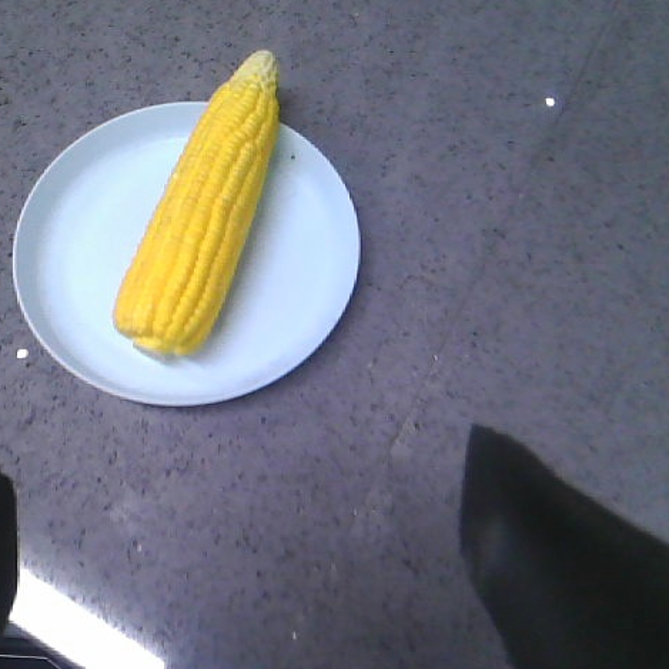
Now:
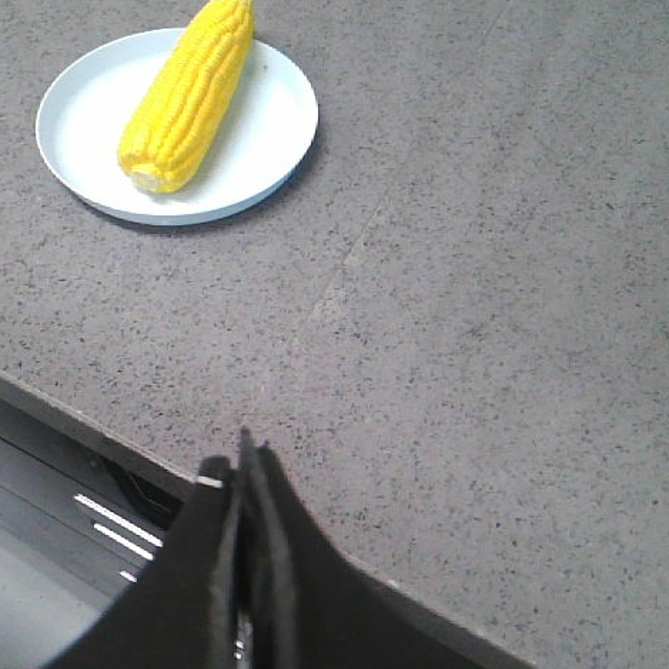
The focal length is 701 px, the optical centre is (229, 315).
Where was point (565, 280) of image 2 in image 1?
[656, 484]
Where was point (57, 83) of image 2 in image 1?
[37, 190]
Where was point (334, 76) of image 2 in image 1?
[378, 162]
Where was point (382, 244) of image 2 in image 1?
[437, 426]
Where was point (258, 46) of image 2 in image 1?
[284, 130]
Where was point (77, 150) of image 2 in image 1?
[66, 282]
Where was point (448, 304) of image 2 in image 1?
hidden
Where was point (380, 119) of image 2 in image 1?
[433, 229]
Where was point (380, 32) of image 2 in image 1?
[434, 88]
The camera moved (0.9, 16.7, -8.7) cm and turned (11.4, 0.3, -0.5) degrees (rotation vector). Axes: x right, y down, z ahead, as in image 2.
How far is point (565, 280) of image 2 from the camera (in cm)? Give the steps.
In image 1: (656, 484)
Lens distortion: small
With the camera's turn undone = (656, 484) rotated by (-11.4, -0.3, 0.5) degrees = (680, 644)
Disparity in y = 644 − 280 = 364 px
Pixels from centre = 644 − 315 = 329 px
Depth = (focal length × move down − pixels from centre × move ahead) / disparity = (701 × 16.7 − 329 × (-8.7)) / 364 = (11706.7 − (-2862.3)) / 364 = 14569 / 364 = 40.0 cm
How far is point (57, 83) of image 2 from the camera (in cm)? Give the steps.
In image 1: (37, 190)
Lens distortion: small
With the camera's turn undone = (37, 190) rotated by (-11.4, -0.3, 0.5) degrees = (37, 329)
Disparity in y = 329 − 83 = 246 px
Pixels from centre = 329 − 315 = 14 px
Depth = (focal length × move down − pixels from centre × move ahead) / disparity = (701 × 16.7 − 14 × (-8.7)) / 246 = (11706.7 − (-121.8)) / 246 = 11828.5 / 246 = 48.1 cm
